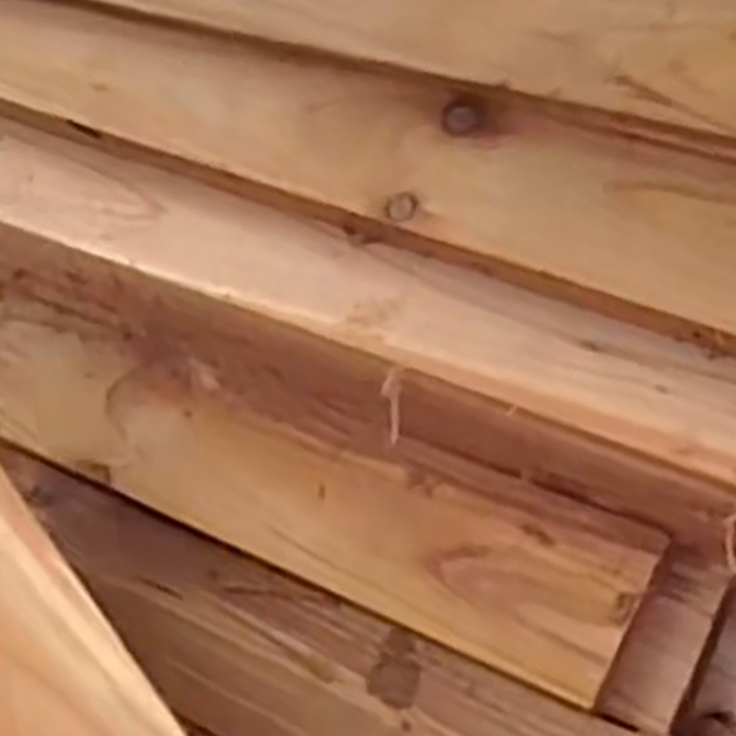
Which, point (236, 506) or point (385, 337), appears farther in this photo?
point (236, 506)

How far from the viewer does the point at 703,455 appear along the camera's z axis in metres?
0.407

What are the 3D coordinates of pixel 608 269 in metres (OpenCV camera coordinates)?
(0.094, -0.038, 0.461)

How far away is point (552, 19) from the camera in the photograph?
1.561ft

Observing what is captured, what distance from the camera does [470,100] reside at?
510 mm

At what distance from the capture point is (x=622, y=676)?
0.446 metres

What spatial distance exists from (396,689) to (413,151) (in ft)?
0.735

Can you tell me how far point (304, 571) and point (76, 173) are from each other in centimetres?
22.7

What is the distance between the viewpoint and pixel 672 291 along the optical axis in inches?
17.58

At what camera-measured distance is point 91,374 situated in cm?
58.6

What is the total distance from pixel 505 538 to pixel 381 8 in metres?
0.233

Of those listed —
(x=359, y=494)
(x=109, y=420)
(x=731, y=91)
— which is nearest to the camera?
(x=731, y=91)

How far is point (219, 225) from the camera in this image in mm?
543

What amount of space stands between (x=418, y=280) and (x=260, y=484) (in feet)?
0.376

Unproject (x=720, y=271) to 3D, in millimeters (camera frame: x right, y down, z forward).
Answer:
(133, -37, 443)

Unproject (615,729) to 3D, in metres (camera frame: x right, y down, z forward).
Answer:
(0.090, 0.132, 0.428)

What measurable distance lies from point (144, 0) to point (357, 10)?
0.122 meters

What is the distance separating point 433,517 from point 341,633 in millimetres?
62

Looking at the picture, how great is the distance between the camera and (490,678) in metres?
0.455

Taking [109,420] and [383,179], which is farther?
[109,420]

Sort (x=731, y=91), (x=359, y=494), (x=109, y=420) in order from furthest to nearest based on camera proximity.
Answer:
(x=109, y=420)
(x=359, y=494)
(x=731, y=91)

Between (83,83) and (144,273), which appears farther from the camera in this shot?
(83,83)

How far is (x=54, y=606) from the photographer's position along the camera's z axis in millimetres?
451
